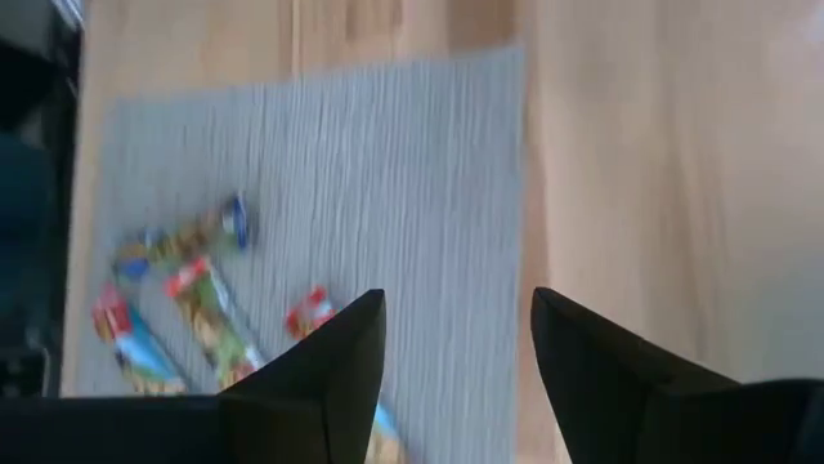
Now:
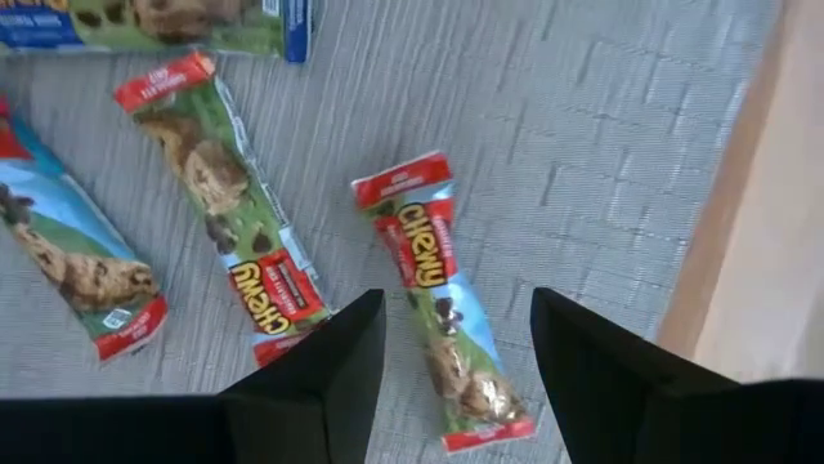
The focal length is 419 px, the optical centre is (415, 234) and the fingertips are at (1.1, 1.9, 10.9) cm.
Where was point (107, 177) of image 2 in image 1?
[172, 334]
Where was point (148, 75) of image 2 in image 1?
[179, 274]
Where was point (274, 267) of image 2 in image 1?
[241, 373]
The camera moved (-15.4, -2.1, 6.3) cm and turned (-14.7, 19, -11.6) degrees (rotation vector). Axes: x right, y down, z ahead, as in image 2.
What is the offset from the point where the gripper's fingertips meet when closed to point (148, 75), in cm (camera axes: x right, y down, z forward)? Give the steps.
Same point in image 1: (179, 274)
Lens distortion: small
Corrected for the turn = (179, 274) rotated by (14.7, -19, 11.6) degrees = (-60, 77)
Disparity in x = -60 - 148 = -208 px
Pixels from centre = -60 - 415 = -475 px
Depth = (focal length · move right - pixels from centre · move ahead) / disparity = (419 · (-15.4) - (-475) · 6.3) / (-208) = (-6452.6 - (-2992.5)) / (-208) = -3460.1 / (-208) = 16.6 cm
Right of the camera ≈ -10.7 cm
Down from the camera ≈ -6.4 cm
Offset = (right, down, depth) - fingertips = (-10.7, -6.4, 16.6) - (1.1, 1.9, 10.9) = (-11.8, -8.3, 5.7) cm
Between the fingers? no
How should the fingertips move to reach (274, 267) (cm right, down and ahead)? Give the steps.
Same point in image 1: (241, 373)
Lens distortion: small
Corrected for the turn = (241, 373) rotated by (14.7, -19, 11.6) degrees = (38, 219)
Disparity in x = 38 - 274 = -236 px
Pixels from centre = 38 - 415 = -377 px
Depth = (focal length · move right - pixels from centre · move ahead) / disparity = (419 · (-15.4) - (-377) · 6.3) / (-236) = (-6452.6 - (-2375.1)) / (-236) = -4077.5 / (-236) = 17.3 cm
Right of the camera = (x - centre x) · depth / focal length = (274 - 415) · 17.3 / 419 = -5.8 cm
Down from the camera = (y - centre y) · depth / focal length = (267 - 234) · 17.3 / 419 = 1.4 cm
Offset = (right, down, depth) - fingertips = (-5.8, 1.4, 17.3) - (1.1, 1.9, 10.9) = (-6.9, -0.5, 6.4) cm
Between the fingers? no
